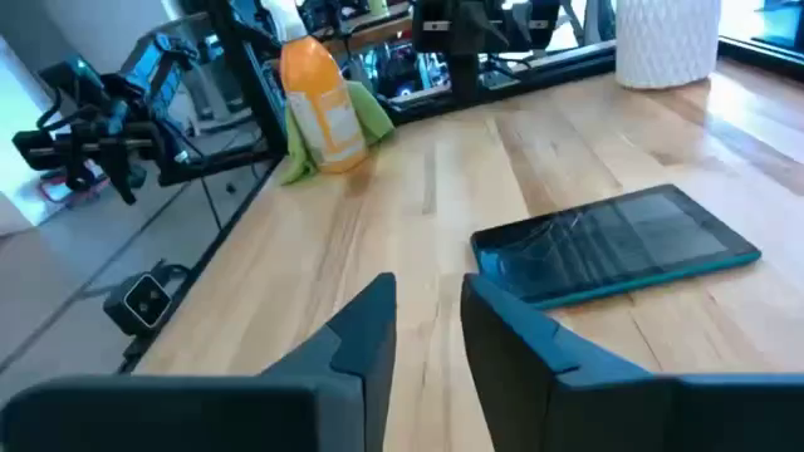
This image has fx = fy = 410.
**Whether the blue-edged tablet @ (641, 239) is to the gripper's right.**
Yes.

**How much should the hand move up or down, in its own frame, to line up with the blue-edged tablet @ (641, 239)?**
Down: 0.070 m.

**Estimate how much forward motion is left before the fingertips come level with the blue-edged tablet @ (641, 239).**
Approximately 0.210 m.

